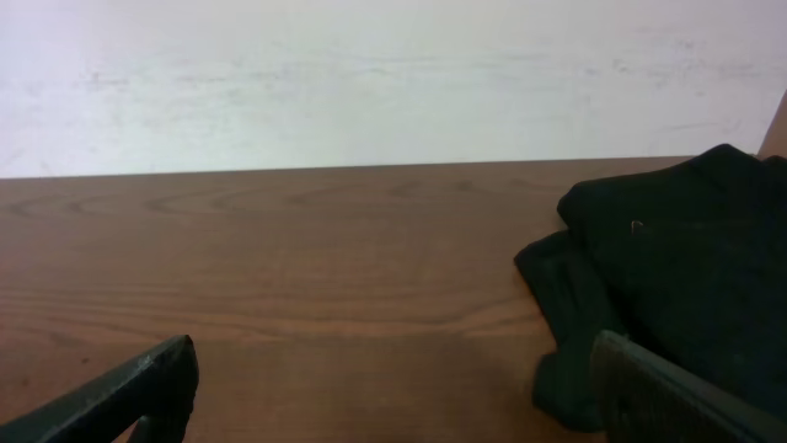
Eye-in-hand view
[request] Could you work out how far sideways the hand must move to line up with the black garment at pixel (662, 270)? Roughly is fine.
[reply] Right: 20 cm
[request] If the end effector travels 8 cm straight along where it's pointed, does it stop short of the black garment?
[reply] Yes
